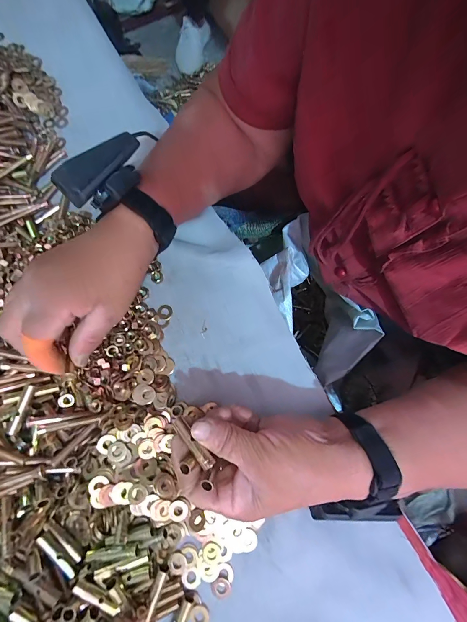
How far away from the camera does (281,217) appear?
46.0 cm

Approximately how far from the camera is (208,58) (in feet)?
3.551

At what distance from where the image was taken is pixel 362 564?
0.801ft

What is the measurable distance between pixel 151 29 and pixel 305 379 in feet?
4.569

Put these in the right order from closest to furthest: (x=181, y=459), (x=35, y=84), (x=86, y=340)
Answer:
(x=181, y=459), (x=86, y=340), (x=35, y=84)

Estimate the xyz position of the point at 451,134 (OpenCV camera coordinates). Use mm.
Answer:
(149, -121, 199)

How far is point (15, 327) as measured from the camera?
22.4cm

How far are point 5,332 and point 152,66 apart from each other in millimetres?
1185

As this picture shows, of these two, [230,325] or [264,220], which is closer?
[230,325]

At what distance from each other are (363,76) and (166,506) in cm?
37.5

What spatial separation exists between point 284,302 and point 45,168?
0.338 m

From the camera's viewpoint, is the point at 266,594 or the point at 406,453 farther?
the point at 266,594

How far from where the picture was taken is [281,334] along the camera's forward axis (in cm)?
30.7

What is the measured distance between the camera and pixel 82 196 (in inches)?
8.66

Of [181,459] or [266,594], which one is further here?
[266,594]

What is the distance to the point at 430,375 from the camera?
0.333 metres

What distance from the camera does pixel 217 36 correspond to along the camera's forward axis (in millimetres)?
1092

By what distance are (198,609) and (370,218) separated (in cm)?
37.6

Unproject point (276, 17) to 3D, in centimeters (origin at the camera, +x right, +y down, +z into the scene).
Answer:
(3.3, -22.3, 22.0)

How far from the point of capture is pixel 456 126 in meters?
0.196

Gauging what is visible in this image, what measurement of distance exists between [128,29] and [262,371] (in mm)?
1372

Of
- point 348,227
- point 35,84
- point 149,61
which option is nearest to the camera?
point 348,227

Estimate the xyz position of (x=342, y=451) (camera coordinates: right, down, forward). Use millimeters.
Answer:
(79, 102, 212)
